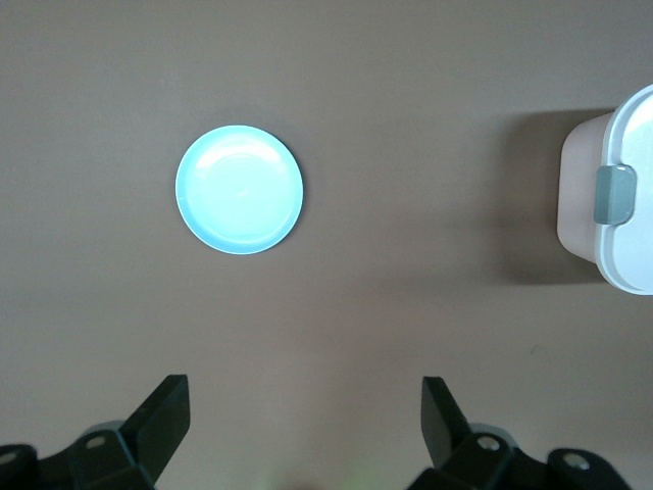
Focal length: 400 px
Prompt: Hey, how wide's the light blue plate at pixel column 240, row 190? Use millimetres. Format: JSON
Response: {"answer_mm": 185}

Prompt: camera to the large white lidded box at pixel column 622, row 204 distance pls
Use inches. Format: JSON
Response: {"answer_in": 17.1}

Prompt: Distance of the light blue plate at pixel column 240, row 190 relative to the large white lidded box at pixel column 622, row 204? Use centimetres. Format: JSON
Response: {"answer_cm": 48.1}

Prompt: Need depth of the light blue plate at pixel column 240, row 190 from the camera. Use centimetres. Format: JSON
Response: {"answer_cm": 58.3}

